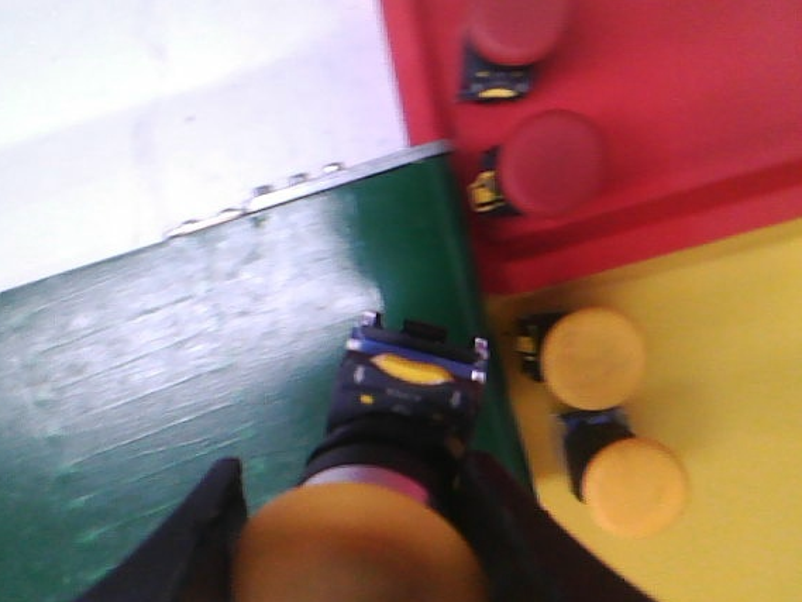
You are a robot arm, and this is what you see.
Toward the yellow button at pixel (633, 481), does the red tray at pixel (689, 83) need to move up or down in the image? down
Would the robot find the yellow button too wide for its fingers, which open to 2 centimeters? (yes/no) yes
